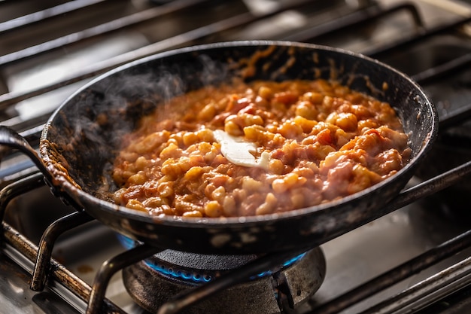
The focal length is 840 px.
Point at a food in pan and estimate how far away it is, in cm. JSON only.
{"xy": [257, 149], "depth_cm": 55.7}
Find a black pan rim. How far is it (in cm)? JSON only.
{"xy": [245, 218], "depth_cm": 45.4}
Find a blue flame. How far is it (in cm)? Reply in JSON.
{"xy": [194, 273], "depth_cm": 54.5}
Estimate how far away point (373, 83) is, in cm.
61.6
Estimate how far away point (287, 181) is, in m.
0.503
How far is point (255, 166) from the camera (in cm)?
53.4
